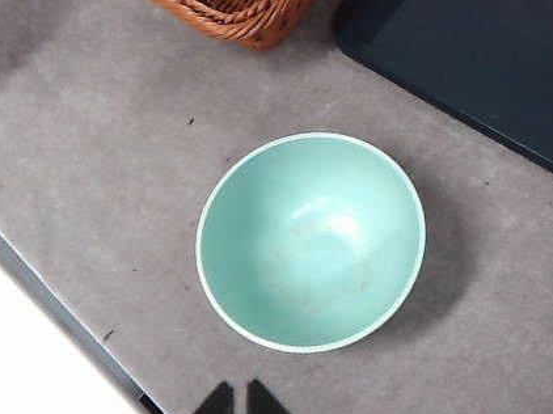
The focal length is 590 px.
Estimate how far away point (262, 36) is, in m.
0.391
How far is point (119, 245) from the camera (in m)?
0.406
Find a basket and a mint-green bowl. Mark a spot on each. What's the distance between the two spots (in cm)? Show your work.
Basket: at (266, 8), depth ≈ 35.2 cm
Mint-green bowl: at (309, 250), depth ≈ 36.1 cm
Difference across the image ≈ 14.7 cm
Depth difference = 36.1 − 35.2 = 0.9 cm
Straight-line distance = √(difference across the image² + depth difference²) = √(14.7² + 0.9²) = 14.7 cm
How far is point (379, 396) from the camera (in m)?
0.327
